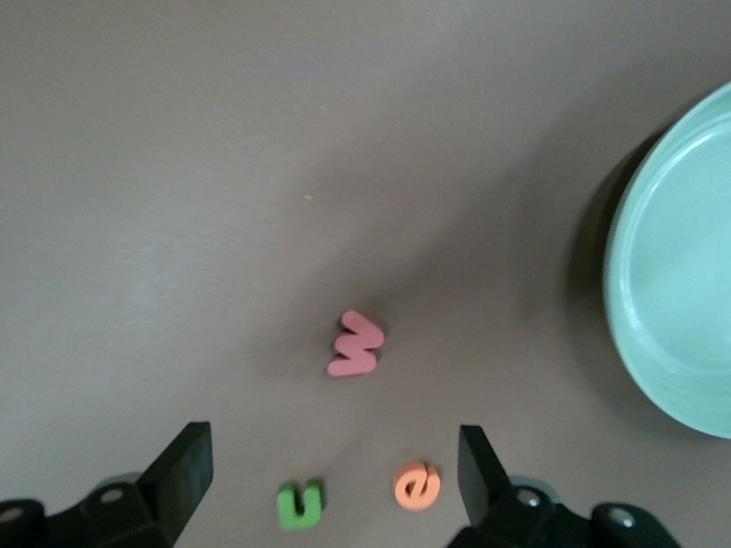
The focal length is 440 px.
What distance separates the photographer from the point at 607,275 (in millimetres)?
219

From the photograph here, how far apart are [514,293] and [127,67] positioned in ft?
0.741

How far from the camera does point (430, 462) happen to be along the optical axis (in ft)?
0.839

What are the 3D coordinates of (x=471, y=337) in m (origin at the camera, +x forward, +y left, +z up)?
(0.245, -0.057, -0.034)

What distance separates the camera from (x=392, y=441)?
0.251m

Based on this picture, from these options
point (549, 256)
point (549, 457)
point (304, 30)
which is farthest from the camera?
point (549, 457)

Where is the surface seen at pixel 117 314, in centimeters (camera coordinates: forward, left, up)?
(22.6, 12.9, -2.0)

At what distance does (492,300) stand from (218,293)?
147 millimetres

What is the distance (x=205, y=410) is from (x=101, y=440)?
0.058 meters

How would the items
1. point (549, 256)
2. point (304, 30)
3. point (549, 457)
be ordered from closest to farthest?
point (304, 30)
point (549, 256)
point (549, 457)

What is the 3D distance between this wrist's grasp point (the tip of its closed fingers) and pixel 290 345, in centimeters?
8.2

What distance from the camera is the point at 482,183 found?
0.232 meters

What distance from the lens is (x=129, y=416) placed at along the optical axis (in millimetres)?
235

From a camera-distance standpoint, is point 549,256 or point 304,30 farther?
point 549,256

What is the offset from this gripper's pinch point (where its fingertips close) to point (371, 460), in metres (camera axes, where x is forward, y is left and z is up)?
(0.088, -0.013, -0.046)

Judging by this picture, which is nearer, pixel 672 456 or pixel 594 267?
pixel 594 267

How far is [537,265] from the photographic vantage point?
24.2cm

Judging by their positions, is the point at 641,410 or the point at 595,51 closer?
the point at 595,51

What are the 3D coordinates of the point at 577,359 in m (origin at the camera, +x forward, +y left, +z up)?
(0.253, -0.120, -0.048)

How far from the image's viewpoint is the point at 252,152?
0.219 m

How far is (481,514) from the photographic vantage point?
0.118 metres

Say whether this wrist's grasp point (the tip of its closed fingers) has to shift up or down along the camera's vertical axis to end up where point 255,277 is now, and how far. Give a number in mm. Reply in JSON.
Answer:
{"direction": "up", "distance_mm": 59}

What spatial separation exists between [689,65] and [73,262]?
0.334m

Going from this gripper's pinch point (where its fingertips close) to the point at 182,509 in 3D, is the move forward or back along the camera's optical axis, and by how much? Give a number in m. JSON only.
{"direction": "back", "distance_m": 0.038}

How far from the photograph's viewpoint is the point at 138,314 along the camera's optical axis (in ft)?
0.745

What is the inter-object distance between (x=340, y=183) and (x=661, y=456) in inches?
10.01

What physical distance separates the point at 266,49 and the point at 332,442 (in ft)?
0.683
